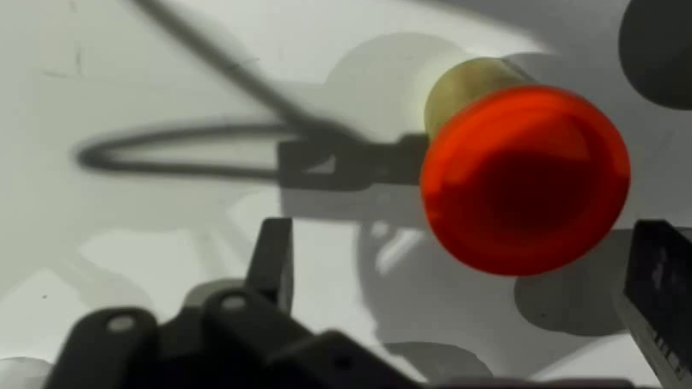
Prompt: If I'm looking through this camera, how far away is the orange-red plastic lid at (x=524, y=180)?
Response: 5.9 in.

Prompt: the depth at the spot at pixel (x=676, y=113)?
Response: 8.1 in.

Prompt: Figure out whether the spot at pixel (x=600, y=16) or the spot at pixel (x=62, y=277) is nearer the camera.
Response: The spot at pixel (x=600, y=16).

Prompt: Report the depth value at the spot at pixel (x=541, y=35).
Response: 7.6 in.

